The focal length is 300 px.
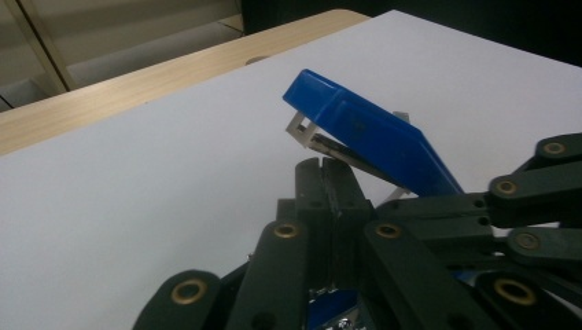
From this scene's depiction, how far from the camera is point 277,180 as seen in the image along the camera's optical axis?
7.98 inches

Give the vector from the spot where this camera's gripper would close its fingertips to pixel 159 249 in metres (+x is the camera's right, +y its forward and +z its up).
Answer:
(-0.082, 0.049, -0.039)

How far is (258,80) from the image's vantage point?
0.970ft

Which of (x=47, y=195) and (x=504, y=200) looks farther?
(x=47, y=195)

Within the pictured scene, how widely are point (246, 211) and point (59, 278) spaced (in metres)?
0.10

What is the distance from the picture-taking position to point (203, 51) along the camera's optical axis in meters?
0.38

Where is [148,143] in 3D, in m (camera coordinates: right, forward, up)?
(-0.106, 0.222, 0.016)

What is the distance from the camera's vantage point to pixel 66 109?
0.28 meters

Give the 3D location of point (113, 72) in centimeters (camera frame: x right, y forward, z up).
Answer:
(-77.2, 128.3, 40.4)

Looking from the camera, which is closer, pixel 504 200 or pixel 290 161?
pixel 504 200

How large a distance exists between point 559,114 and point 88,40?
1.43 m

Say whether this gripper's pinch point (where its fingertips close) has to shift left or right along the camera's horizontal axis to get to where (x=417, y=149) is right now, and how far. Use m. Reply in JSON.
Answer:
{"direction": "right", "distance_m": 0.027}

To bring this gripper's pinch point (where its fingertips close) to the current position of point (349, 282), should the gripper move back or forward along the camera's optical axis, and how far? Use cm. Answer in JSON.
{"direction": "back", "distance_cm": 3.3}

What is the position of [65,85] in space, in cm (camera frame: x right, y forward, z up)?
(-89.1, 116.4, 31.3)

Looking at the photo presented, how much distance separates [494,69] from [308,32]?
24.8cm

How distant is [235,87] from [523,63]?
0.34 meters

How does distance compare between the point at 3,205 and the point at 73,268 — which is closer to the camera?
the point at 73,268

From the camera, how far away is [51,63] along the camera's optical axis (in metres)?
1.09

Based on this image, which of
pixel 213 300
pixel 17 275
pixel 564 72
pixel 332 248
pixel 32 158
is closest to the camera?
pixel 213 300

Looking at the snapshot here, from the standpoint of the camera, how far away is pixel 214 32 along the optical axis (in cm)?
157.2

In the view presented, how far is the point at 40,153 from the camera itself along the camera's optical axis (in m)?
0.21

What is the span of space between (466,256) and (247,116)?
205 mm

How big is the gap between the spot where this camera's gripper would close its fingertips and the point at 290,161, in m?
0.10

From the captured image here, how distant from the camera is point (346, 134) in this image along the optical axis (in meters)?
0.08

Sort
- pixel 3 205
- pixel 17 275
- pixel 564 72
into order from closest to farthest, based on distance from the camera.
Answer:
pixel 17 275
pixel 3 205
pixel 564 72

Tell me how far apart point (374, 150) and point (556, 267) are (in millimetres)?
50

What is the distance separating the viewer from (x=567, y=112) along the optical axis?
278 mm
